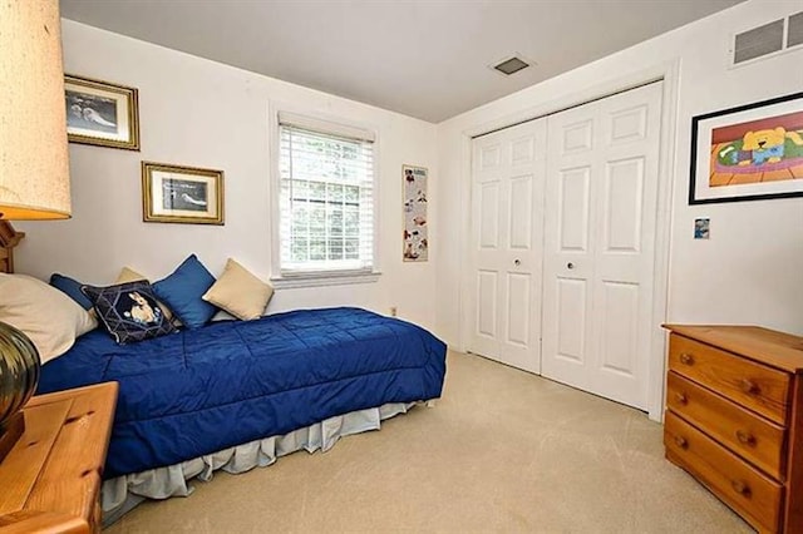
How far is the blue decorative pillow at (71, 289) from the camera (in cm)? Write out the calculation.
Opposite edges: (50, 275), (92, 306)
Actual size ≈ 30.0 cm
Apparent size = √((92 - 50)² + (306 - 275)²) = 52 px
Focal length ≈ 380 px
Distance from the camera = focal length × actual size / apparent size = 380 × 30.0 / 52 = 219.2 cm
